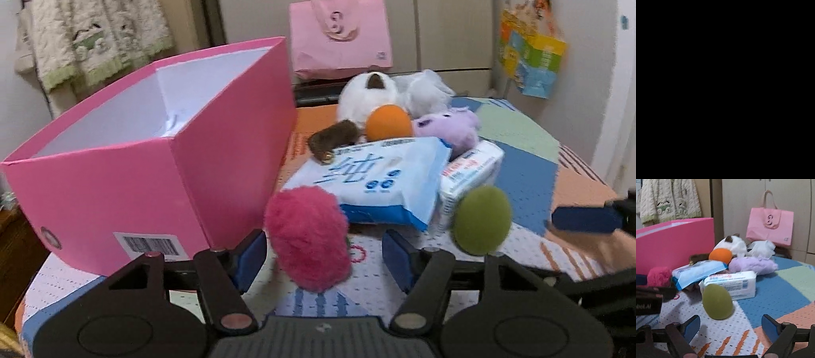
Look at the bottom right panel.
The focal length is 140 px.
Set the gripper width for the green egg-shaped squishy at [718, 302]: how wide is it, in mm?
About 40 mm across.
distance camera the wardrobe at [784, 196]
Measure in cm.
It's 78.9 cm away.
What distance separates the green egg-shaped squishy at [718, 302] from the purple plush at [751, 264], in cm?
About 9.6 cm, straight-line.
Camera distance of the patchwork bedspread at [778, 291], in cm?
Approximately 23.7 cm.
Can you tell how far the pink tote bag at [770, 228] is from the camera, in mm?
Depth: 850 mm.
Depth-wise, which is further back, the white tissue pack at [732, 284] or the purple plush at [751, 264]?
I think the purple plush.
